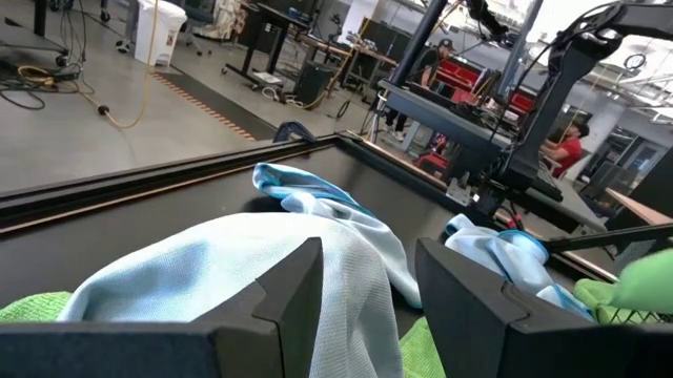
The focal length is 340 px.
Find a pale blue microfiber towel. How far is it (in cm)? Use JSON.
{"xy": [313, 197], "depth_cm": 40.4}
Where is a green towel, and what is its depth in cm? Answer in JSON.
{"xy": [38, 308], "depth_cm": 19.3}
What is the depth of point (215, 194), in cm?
41.4
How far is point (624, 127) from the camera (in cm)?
422.4
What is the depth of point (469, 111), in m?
1.193
